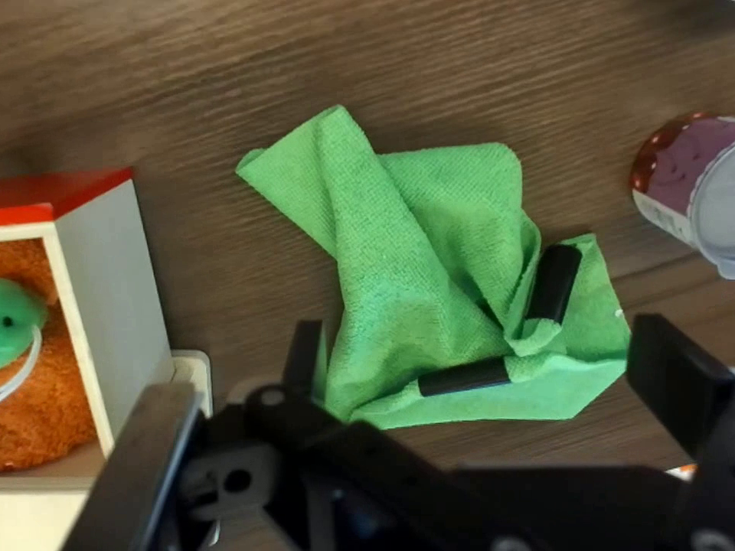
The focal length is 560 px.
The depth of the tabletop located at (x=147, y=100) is 281mm.
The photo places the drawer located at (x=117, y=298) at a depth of 260mm.
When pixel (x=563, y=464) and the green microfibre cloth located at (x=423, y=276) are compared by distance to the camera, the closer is the green microfibre cloth located at (x=423, y=276).
